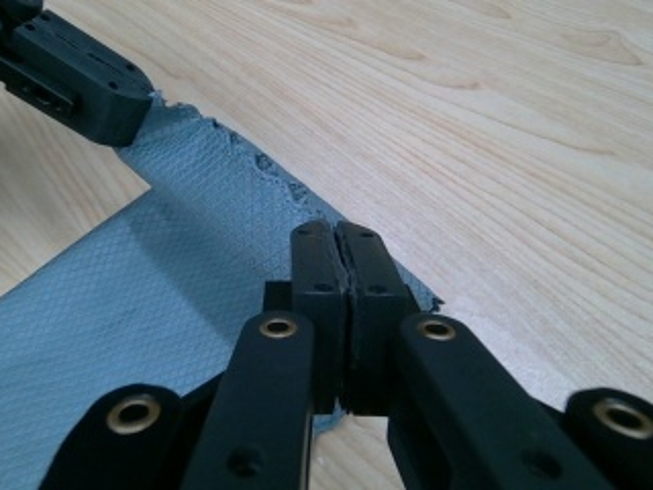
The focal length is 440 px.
Could you figure out which of the spot at pixel (568, 246) and the spot at pixel (315, 350) is farther away?
[A] the spot at pixel (568, 246)
[B] the spot at pixel (315, 350)
Answer: [A]
Quick one: depth of the spot at pixel (505, 378)?
[A] 62 millimetres
[B] 11 millimetres
[C] 35 millimetres
[D] 19 millimetres
Answer: [A]
Which is further into the scene, the spot at pixel (625, 260) or the spot at pixel (635, 82)?
[A] the spot at pixel (635, 82)
[B] the spot at pixel (625, 260)
Answer: [A]
Of the spot at pixel (441, 188) and the spot at pixel (188, 350), which sits deeper in the scene?
[A] the spot at pixel (188, 350)
[B] the spot at pixel (441, 188)
Answer: [B]
The spot at pixel (568, 246) is how far from the spot at pixel (188, 350)?
[A] 308 millimetres
[B] 456 millimetres
[C] 140 millimetres
[D] 208 millimetres
Answer: [C]
